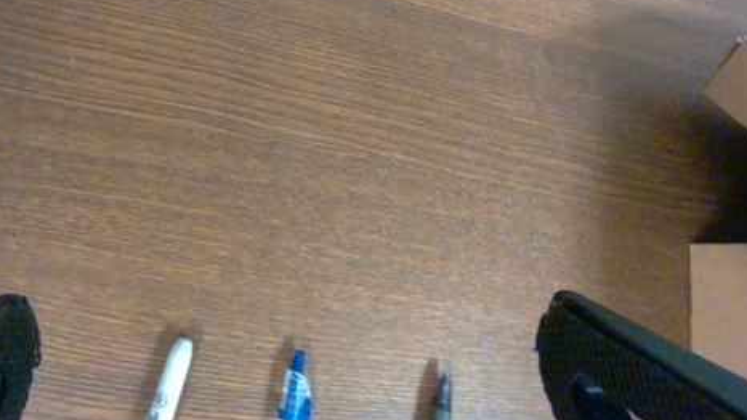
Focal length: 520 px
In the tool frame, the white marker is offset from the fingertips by 6 centimetres left, 13 centimetres down and 10 centimetres forward.
